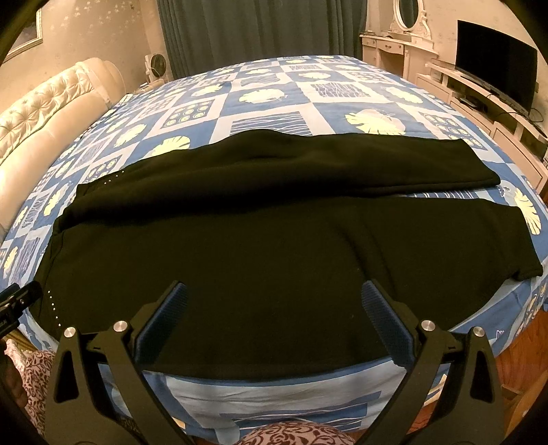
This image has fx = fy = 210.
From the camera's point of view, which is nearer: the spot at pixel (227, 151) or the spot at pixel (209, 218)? The spot at pixel (209, 218).
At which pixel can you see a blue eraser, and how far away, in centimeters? Not in the image.
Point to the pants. (260, 246)
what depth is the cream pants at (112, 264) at Not in the image.
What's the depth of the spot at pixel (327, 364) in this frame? 12.2 cm.
